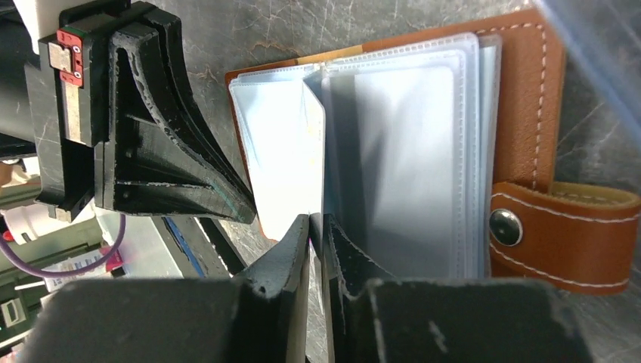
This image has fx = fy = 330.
Estimate the distance between the camera and the pale card at x=405, y=167. In cm, please. 12
The pale card at x=405, y=167 and the surface at x=277, y=51: distance? In cm, please. 9
I'd like to know which is nearer the camera: the surface at x=583, y=247 or the surface at x=278, y=192. surface at x=583, y=247
From the camera's viewpoint, is the surface at x=277, y=51 closer in than the surface at x=383, y=234? Answer yes or no. no
How far is it from the surface at x=637, y=234 over to the surface at x=383, y=234? In cm, please. 8
the surface at x=266, y=119 vs the surface at x=490, y=172, which is further away surface at x=266, y=119
